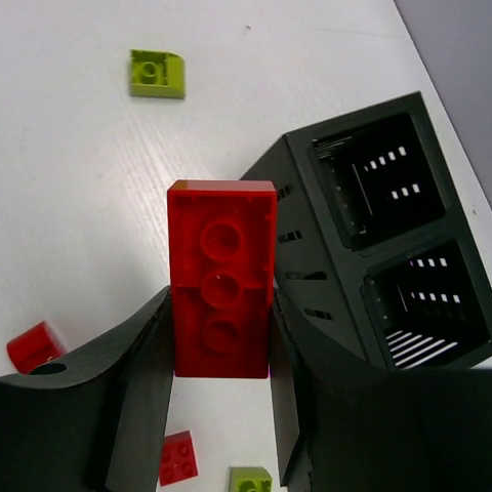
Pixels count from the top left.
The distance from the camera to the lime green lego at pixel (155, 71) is 34.1 centimeters.
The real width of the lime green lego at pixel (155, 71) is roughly 4.5 centimeters.
